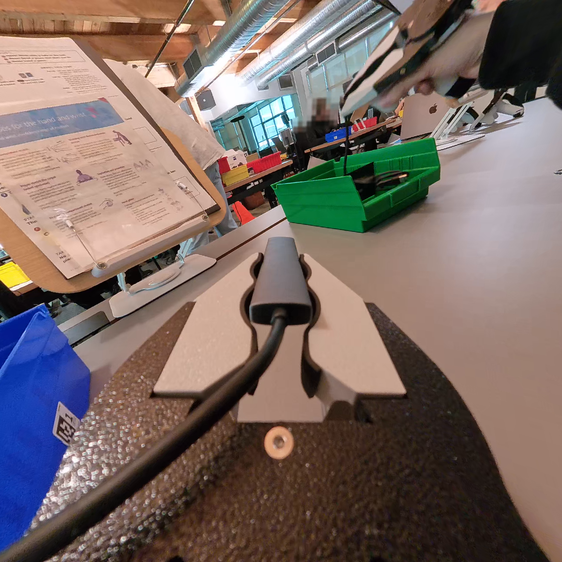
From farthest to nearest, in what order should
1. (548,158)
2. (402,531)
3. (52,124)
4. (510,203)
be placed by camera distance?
(548,158) > (52,124) > (510,203) > (402,531)

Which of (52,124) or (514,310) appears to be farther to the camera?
(52,124)

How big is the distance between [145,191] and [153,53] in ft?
20.39

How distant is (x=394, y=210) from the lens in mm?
435

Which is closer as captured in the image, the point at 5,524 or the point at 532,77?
the point at 5,524

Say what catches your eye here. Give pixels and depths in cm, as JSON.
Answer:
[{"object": "grey table", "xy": [456, 273], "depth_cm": 25.6}, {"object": "green bin", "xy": [355, 198], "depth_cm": 38.4}, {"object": "white document stand", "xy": [158, 283], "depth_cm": 50.6}]

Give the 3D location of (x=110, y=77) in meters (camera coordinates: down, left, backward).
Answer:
(-0.410, 0.343, -0.475)

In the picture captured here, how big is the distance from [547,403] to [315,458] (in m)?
0.18

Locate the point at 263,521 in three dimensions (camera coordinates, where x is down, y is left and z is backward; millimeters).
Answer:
(41, 3, -40)

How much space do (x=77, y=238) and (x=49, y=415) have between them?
0.27 meters

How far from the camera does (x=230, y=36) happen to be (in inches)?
151.31

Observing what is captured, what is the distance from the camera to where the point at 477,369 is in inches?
6.48

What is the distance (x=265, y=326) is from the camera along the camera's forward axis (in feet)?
0.92

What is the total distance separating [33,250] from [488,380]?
529 mm

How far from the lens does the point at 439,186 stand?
20.11 inches

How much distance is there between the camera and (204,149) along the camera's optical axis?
1367 mm

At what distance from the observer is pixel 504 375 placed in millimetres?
156

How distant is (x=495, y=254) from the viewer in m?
0.26
